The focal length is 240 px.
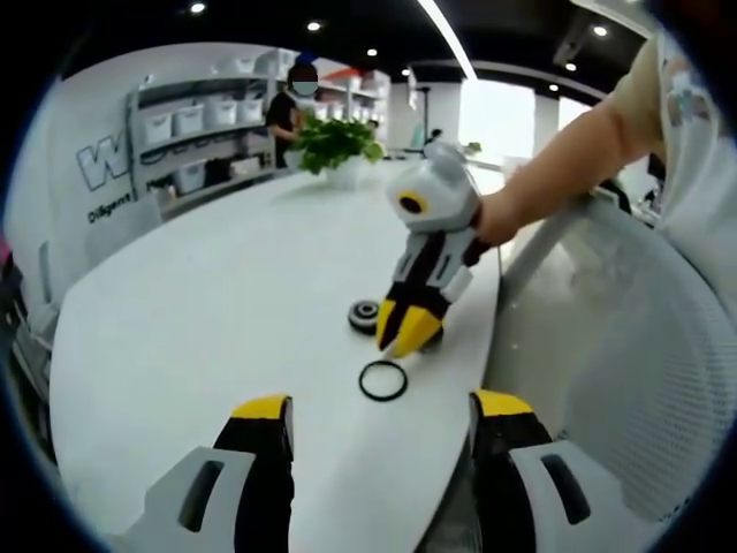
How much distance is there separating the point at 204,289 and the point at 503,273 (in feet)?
1.651

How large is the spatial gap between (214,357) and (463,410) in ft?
0.881

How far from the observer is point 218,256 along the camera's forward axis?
0.442 m

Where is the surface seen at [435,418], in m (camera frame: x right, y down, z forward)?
(0.050, 0.115, 0.182)

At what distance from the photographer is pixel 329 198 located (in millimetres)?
763

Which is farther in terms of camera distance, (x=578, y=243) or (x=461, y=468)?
(x=578, y=243)

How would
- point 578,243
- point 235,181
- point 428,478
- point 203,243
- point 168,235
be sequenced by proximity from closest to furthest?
point 428,478 → point 578,243 → point 203,243 → point 168,235 → point 235,181

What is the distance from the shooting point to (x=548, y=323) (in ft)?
0.759

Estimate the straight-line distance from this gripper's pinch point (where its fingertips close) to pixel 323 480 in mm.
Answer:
101

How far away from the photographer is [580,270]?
0.210 metres

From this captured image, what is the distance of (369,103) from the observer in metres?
3.434

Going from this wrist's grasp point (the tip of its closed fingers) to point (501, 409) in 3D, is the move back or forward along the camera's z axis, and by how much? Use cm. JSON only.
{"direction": "back", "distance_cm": 3.2}

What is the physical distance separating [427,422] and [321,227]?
46.9cm

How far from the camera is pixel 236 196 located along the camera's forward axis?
3.155 feet

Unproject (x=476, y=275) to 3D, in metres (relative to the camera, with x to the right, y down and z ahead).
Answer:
(0.158, -0.012, 0.368)

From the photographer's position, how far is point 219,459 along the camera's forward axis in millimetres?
49

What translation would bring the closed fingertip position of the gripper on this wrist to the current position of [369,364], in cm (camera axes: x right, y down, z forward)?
(-1.1, 2.1, 11.6)

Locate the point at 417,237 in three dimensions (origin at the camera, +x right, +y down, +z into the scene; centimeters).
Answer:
(4.4, -5.0, 26.1)

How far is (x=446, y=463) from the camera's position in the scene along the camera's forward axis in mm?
147

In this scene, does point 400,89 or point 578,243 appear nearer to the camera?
point 578,243

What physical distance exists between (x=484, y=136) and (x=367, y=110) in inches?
95.32

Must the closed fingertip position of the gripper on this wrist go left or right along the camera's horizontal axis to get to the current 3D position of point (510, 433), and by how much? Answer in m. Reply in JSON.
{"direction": "right", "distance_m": 0.045}

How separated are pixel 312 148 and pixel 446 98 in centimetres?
498.3

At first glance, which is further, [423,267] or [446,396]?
[423,267]

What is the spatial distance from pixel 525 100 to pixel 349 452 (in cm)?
575.7

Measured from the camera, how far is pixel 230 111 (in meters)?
1.506

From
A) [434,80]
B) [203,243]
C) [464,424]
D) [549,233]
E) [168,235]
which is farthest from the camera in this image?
[434,80]
